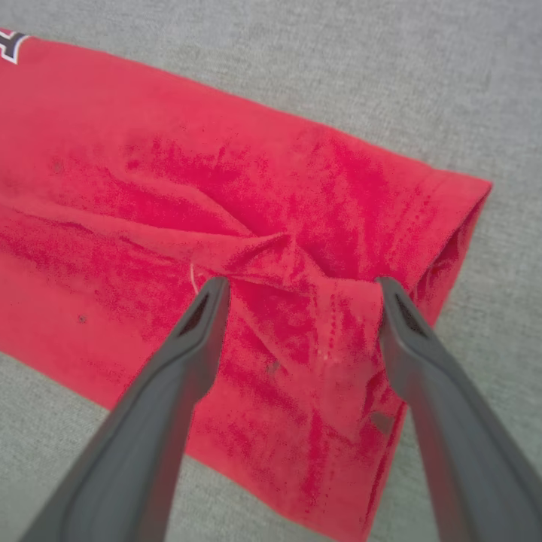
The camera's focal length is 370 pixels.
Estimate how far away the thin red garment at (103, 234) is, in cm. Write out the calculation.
Physical size ≈ 14.0 cm
Edge pixels: (53, 378), (161, 71)
Apparent size = √((161 − 53)² + (378 − 71)²) = 325 px
Distance from the camera = focal length × physical size / apparent size = 370 × 14.0 / 325 = 15.9 cm
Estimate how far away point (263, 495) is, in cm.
12.7
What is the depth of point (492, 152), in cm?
13.9
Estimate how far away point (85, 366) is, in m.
0.149
